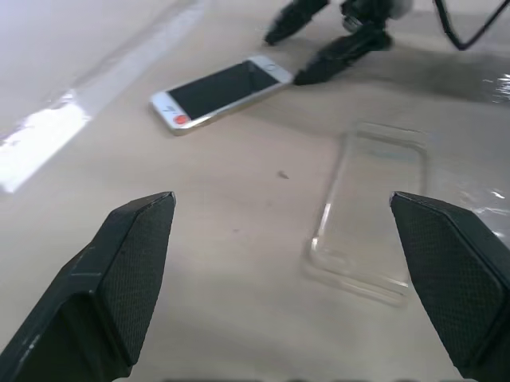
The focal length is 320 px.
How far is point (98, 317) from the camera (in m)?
0.06
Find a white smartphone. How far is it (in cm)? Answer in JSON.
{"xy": [188, 107], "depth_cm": 25.6}
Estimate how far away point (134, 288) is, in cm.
7.0
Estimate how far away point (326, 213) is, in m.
0.19
